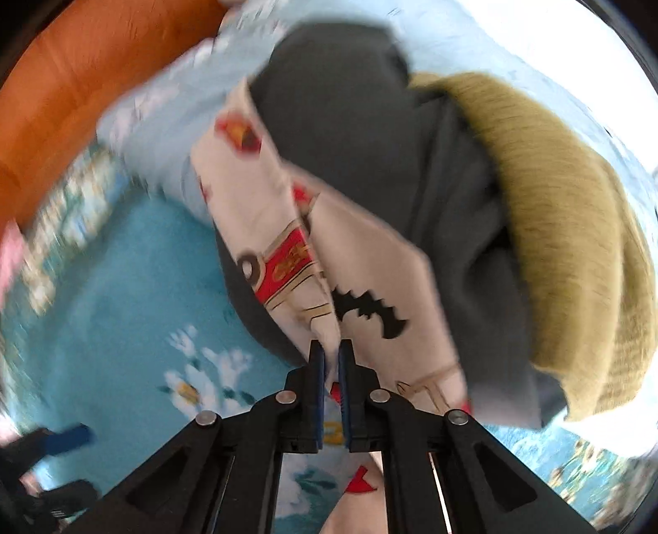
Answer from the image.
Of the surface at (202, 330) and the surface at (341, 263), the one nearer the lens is the surface at (341, 263).
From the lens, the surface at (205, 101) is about 234mm away.
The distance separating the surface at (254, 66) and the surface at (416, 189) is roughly 335mm.
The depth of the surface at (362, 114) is 113mm.
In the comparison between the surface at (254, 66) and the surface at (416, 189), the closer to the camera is the surface at (416, 189).
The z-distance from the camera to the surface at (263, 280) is 123mm.
